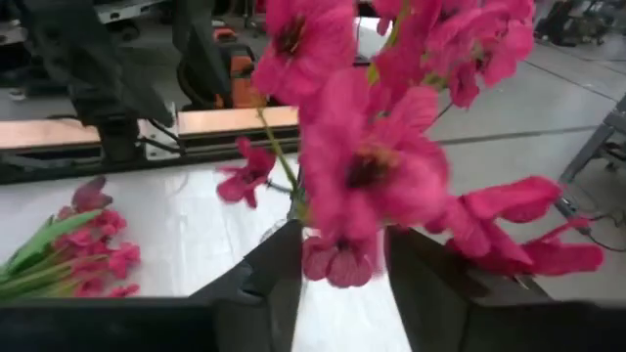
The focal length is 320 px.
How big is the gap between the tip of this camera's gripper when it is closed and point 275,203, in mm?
381

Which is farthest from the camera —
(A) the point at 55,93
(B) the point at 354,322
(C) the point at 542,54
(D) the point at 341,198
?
(C) the point at 542,54

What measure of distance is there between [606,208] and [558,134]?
3.252ft

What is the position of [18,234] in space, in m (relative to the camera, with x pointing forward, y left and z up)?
(0.380, 0.360, -0.069)

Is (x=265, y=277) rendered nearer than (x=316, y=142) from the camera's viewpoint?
Yes

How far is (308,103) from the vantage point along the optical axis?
0.091 metres

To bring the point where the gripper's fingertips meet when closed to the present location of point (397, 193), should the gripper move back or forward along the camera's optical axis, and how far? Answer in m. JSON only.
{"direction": "back", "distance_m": 0.027}

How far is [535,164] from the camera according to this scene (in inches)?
92.58

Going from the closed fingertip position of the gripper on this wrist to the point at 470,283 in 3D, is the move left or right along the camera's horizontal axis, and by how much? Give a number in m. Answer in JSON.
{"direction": "right", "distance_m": 0.021}

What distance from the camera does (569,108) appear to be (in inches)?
131.93

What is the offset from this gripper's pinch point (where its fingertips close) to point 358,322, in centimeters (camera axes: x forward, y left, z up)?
(24.3, -3.9, -14.3)

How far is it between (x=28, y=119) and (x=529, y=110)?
4.124 m

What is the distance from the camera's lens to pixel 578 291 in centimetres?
154.1

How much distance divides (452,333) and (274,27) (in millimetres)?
93

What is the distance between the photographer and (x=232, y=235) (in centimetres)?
42.5

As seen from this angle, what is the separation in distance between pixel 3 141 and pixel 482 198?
68.8cm

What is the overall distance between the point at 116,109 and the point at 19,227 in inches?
7.36

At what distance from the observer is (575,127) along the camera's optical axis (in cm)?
298.9

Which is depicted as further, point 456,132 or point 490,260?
point 456,132

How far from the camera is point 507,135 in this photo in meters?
2.677

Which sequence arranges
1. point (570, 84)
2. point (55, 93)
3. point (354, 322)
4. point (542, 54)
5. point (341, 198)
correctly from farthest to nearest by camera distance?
point (542, 54)
point (570, 84)
point (55, 93)
point (354, 322)
point (341, 198)

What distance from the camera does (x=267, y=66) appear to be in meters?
0.098

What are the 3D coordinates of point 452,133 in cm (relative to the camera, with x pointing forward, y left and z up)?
(259.2, -113.6, 36.4)

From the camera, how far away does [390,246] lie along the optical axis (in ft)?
0.313

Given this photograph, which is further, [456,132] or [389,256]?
[456,132]

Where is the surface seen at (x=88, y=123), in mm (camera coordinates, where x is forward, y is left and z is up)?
(432, 311, 75)

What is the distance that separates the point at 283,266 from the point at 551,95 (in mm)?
4574
